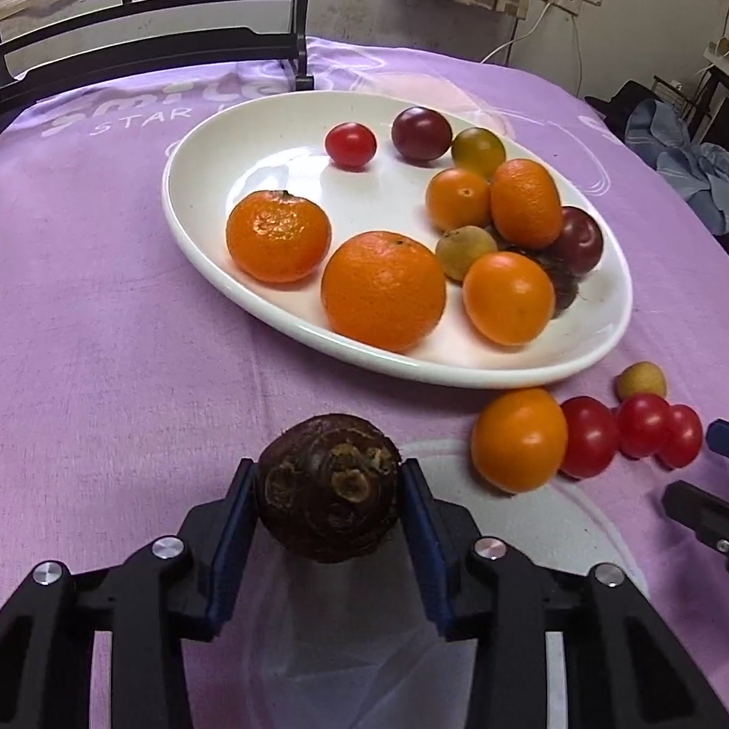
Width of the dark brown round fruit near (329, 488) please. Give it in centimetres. 3.8
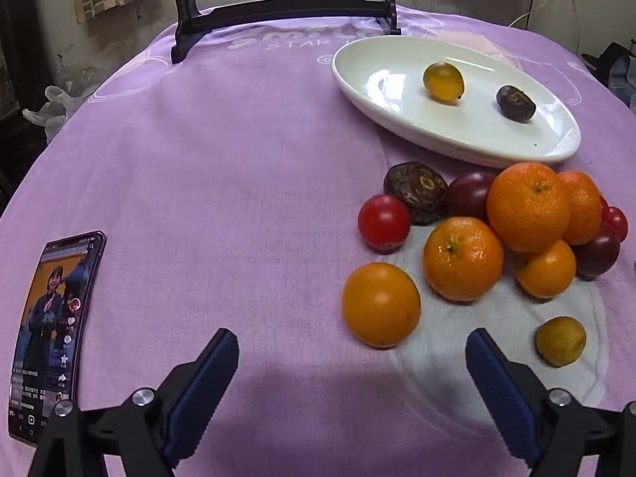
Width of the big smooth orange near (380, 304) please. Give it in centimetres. 3.7
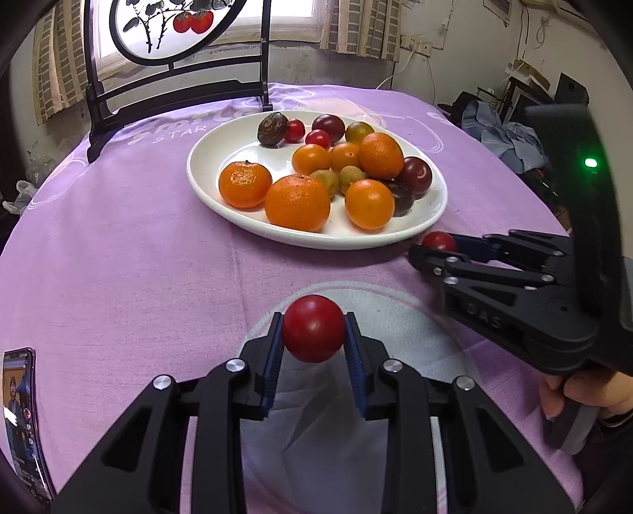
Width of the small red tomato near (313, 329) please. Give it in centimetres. 2.9
